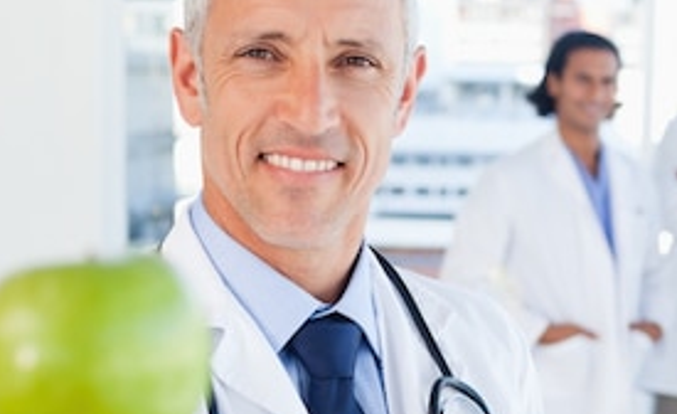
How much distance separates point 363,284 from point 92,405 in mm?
783

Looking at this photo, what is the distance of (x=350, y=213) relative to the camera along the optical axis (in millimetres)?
1176

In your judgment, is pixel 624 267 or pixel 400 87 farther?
pixel 624 267

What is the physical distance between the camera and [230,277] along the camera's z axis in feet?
3.98

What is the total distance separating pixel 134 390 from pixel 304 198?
0.64 m

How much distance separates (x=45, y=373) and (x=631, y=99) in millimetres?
4234

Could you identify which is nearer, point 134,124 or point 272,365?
point 272,365

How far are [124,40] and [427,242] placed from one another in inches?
46.3

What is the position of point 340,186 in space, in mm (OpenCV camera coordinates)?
(2, -15, 1136)

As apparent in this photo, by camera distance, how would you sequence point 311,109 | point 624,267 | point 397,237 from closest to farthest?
point 311,109, point 624,267, point 397,237

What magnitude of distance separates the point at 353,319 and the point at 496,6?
359 centimetres

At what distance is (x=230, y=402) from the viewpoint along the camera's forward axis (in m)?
1.16

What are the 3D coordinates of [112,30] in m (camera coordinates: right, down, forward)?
(-0.72, -0.56, 4.99)

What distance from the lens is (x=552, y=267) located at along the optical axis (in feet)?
11.3

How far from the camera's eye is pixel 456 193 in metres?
4.79

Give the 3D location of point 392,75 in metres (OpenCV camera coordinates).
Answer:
(0.04, -0.10, 1.13)

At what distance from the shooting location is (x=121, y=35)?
5.01 m

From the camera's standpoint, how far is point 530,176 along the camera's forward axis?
346 cm

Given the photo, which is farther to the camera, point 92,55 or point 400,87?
point 92,55

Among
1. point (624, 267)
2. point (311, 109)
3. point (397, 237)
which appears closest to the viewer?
point (311, 109)

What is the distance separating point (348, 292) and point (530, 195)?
224 cm

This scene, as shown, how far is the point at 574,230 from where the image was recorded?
343 cm

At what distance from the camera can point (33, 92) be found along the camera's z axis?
4.87m
